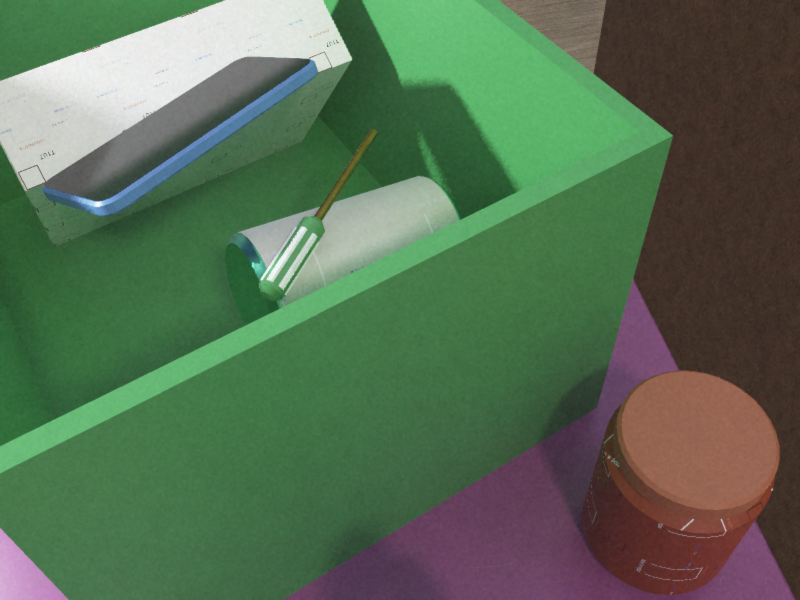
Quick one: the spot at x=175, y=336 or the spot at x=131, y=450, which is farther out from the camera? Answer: the spot at x=175, y=336
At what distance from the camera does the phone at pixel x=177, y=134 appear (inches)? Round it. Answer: 17 in
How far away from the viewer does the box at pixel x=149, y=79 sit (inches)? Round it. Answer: 20 in
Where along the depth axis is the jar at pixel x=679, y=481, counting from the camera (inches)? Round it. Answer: 15 in
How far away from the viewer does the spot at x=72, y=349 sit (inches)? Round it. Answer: 23 in
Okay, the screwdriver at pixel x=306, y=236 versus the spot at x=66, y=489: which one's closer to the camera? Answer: the spot at x=66, y=489
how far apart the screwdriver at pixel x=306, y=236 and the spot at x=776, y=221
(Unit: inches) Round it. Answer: 31 in
